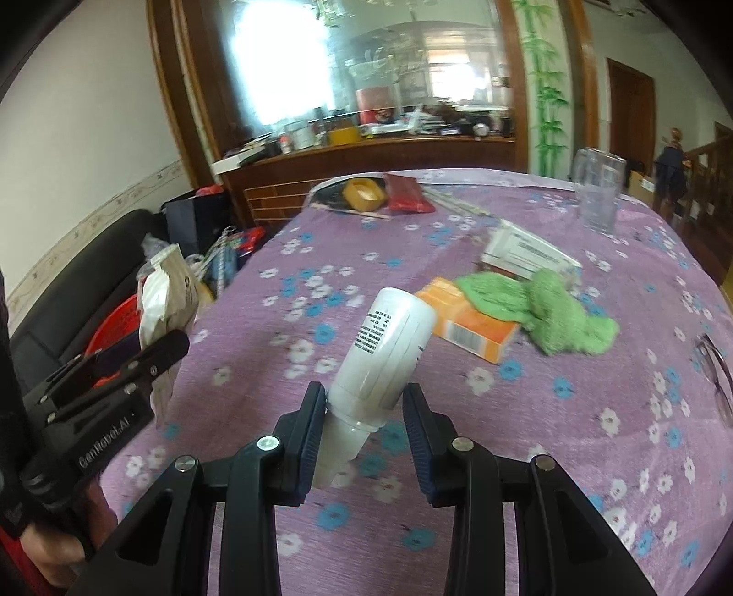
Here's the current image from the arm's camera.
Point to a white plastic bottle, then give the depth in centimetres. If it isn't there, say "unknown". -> x=390, y=344, 11 centimeters
